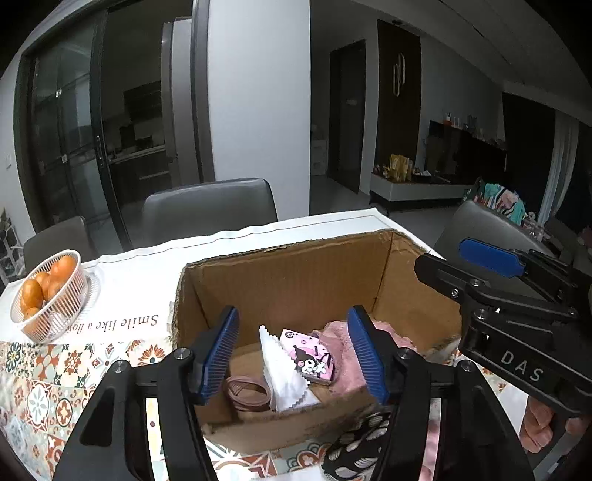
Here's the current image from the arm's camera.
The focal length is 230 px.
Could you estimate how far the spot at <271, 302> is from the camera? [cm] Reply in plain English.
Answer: Roughly 24.0 cm.
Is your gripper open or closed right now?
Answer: Open
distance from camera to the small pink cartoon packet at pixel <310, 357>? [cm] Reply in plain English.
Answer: Depth: 23.3 cm.
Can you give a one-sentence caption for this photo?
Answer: A gripper with blue-padded fingers reaches toward an open box of small items on a dining table.
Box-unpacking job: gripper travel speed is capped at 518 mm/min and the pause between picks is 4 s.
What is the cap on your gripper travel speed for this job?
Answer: 518 mm/min
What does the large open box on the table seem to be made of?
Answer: It seems to be made of brown cardboard.
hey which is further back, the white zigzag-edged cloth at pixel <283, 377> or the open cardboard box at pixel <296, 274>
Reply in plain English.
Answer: My answer is the open cardboard box.
